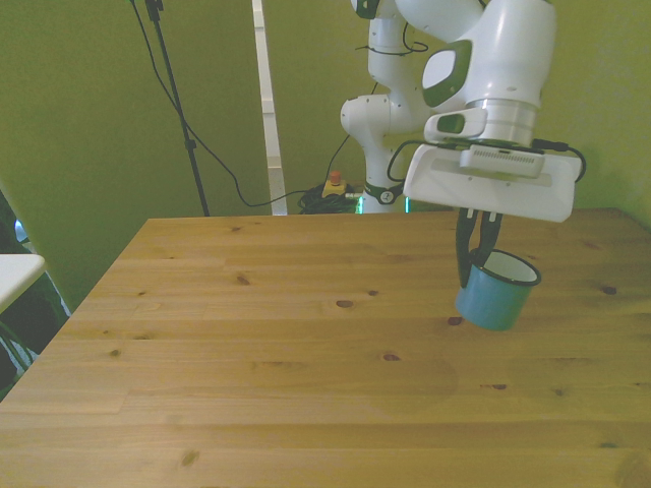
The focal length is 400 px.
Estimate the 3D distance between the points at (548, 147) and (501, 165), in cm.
6.1
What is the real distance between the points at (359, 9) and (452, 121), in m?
0.479
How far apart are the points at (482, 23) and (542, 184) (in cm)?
20.6
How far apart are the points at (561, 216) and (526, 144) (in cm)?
9.5
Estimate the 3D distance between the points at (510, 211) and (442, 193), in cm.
8.3
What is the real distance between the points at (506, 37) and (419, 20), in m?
0.263
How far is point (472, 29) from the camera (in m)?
0.507
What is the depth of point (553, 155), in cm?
48.6
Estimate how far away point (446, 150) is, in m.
0.488
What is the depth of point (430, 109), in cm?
56.8
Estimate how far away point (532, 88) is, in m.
0.460
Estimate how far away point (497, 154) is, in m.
0.472
